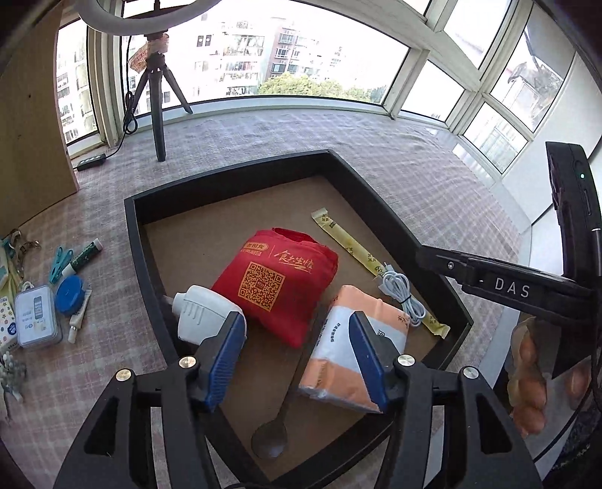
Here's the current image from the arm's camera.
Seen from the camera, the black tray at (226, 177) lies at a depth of 28 cm.
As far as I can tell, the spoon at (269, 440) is 17 cm from the camera.
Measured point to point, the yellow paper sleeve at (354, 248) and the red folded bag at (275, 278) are 14 cm apart.
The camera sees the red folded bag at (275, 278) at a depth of 21 cm.
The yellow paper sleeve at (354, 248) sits 31 cm from the camera.
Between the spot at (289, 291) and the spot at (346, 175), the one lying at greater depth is the spot at (346, 175).
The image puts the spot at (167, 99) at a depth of 36 cm.
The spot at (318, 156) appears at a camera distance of 35 cm.
